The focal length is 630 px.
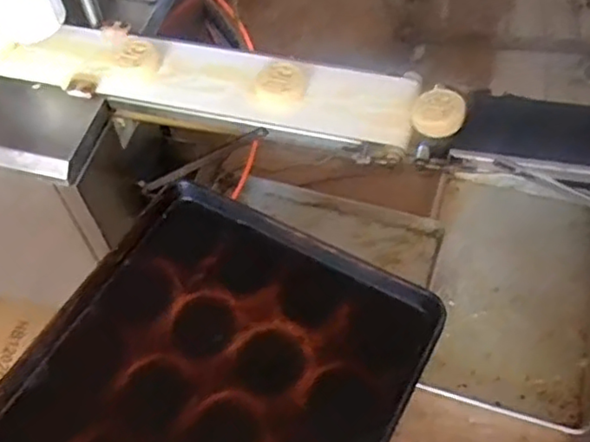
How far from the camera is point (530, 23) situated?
6.874 feet

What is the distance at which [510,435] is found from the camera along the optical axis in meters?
1.303

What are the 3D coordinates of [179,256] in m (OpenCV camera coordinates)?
(-0.148, 0.045, 0.807)

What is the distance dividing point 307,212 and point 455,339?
0.488 m

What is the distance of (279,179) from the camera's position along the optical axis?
167.3 cm

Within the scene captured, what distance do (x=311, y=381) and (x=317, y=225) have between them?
95.6 centimetres

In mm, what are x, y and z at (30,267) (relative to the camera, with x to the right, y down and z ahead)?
(-541, 95, 1289)

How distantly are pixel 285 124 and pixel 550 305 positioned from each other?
88.0 cm

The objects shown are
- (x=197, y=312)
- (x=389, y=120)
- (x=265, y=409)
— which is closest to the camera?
(x=265, y=409)

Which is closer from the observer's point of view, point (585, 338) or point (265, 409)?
point (265, 409)

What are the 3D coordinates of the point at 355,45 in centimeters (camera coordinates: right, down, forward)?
(22.3, -65.0, 235.4)

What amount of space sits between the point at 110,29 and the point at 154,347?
1.843 feet

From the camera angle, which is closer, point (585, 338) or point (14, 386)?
point (14, 386)

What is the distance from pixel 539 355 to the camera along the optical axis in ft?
4.683

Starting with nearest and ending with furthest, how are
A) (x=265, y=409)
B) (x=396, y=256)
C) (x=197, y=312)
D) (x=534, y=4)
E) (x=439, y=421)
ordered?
(x=265, y=409), (x=197, y=312), (x=439, y=421), (x=396, y=256), (x=534, y=4)

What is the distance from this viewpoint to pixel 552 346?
1433 mm

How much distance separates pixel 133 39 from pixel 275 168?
0.710m

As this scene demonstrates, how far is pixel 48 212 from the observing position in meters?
1.090

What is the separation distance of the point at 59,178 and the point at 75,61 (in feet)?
0.637

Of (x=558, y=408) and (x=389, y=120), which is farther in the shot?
(x=558, y=408)

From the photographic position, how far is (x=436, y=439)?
4.346ft

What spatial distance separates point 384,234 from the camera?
1611mm

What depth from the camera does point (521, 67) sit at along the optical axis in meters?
1.918
